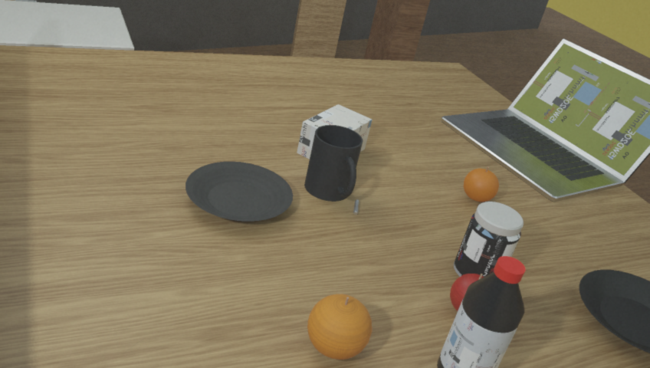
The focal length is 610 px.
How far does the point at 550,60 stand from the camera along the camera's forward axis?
1445mm

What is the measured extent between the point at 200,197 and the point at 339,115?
0.337 metres

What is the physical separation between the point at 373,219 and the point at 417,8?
6.172 feet

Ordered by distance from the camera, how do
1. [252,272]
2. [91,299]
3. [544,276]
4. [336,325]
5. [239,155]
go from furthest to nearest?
[239,155]
[544,276]
[252,272]
[91,299]
[336,325]

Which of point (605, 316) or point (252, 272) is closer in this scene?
point (252, 272)

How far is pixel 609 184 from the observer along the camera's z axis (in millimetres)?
1228

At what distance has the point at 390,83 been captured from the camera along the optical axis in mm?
1503

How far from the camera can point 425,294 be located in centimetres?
84.5

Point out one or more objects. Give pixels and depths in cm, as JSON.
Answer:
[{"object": "plate", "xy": [239, 191], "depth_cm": 96.6}, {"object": "laptop", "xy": [568, 126], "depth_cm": 136.6}]

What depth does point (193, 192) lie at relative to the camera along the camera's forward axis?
918mm

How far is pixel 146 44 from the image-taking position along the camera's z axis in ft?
11.233

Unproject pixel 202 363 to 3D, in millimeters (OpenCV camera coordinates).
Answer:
(-135, 199, 671)

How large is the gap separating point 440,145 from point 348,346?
2.211 ft

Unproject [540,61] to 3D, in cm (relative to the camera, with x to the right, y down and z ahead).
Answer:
(170.5, -97.0, 480.5)

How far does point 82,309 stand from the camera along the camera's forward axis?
704 millimetres

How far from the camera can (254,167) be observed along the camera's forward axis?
1.005 m

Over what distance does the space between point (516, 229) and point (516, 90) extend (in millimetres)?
3526
